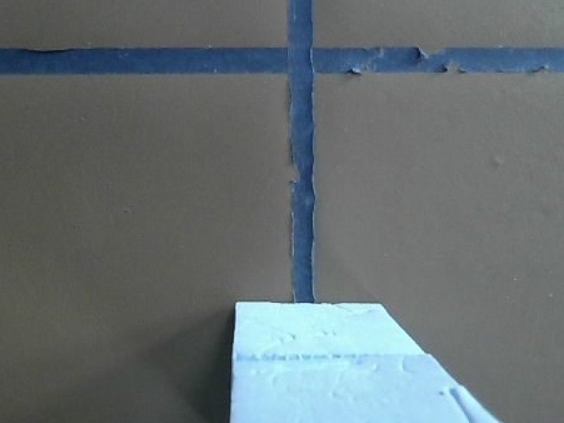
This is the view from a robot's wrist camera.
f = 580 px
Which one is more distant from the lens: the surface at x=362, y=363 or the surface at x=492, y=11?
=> surface at x=492, y=11
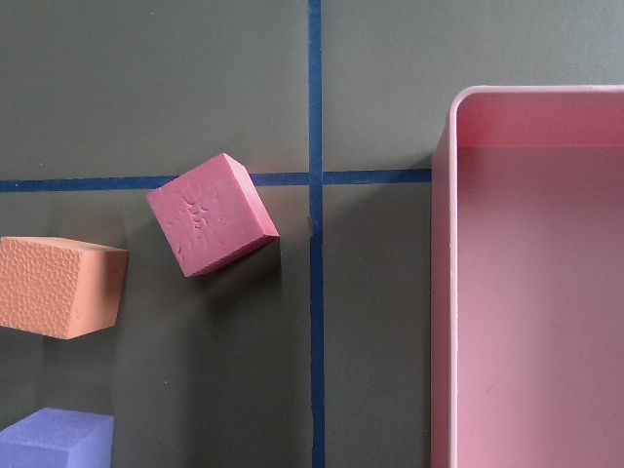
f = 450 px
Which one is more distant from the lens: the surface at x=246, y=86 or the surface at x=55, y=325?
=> surface at x=246, y=86
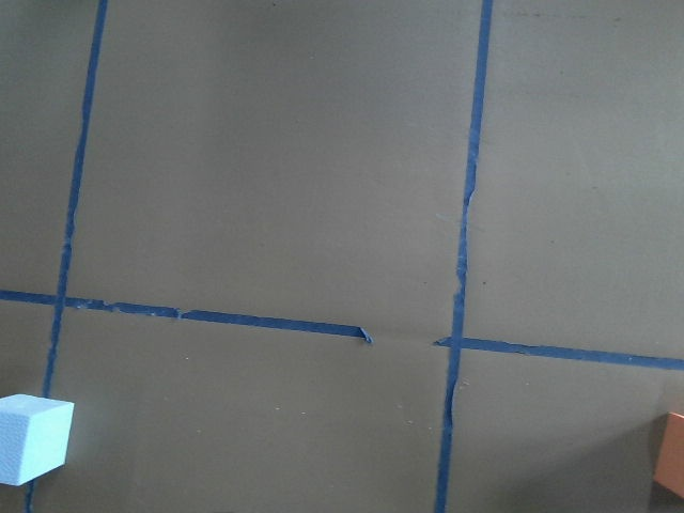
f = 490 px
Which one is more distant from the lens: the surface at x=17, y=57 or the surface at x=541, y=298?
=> surface at x=17, y=57
